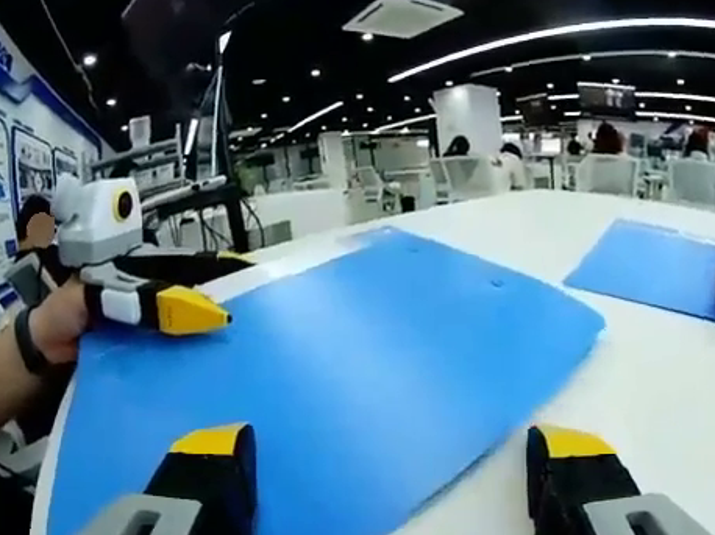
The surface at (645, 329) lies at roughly 159 millimetres from the camera.
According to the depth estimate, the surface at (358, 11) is 2580 millimetres from the camera.
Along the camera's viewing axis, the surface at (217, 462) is 80 millimetres out.
